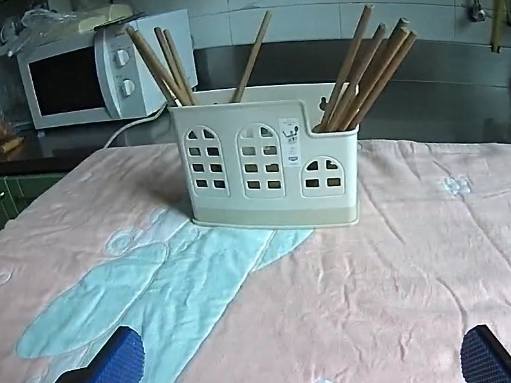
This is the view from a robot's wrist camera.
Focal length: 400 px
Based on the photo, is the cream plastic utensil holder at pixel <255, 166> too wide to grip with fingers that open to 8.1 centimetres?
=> yes
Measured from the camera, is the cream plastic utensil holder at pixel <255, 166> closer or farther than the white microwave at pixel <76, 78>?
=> closer
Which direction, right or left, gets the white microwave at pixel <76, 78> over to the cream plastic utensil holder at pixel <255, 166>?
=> right
